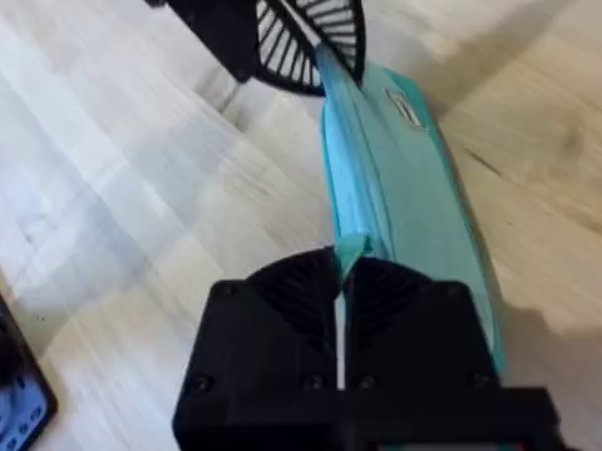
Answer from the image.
the spot at pixel column 433, row 84 vs the spot at pixel column 368, row 119 closest: The spot at pixel column 368, row 119.
lens-to-spot at pixel column 346, row 149 distance: 22.9 cm.
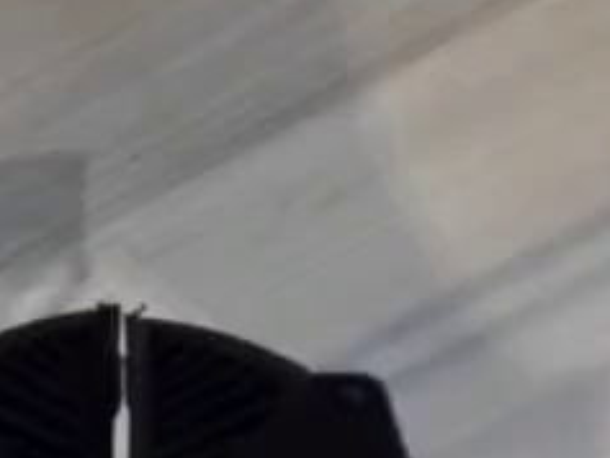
lens-to-spot at pixel column 467, row 83 distance: 24.6 cm.
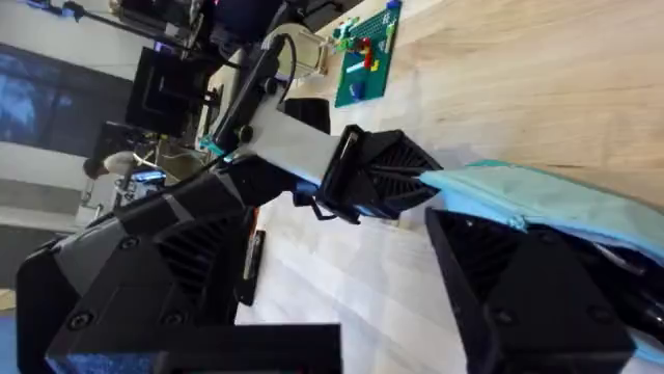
lens-to-spot at pixel column 59, row 86 distance: 474.7 cm.
